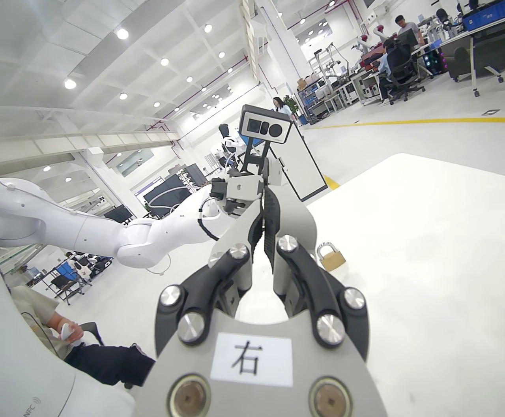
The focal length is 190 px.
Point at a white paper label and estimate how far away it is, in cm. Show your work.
Position in the image: (242, 358)
Edge pixels: (213, 356), (292, 363)
Apparent span = sqrt((292 - 213)^2 + (363 - 356)^2) = 79 px
Real span: about 2.5 cm
Distance = focal length * real span / apparent span = 190 * 2.5 / 79 = 6.0 cm
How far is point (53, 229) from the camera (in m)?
0.410
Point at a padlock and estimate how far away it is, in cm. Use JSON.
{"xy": [333, 260], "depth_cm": 35.8}
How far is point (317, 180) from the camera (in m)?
2.206
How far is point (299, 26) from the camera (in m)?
5.682
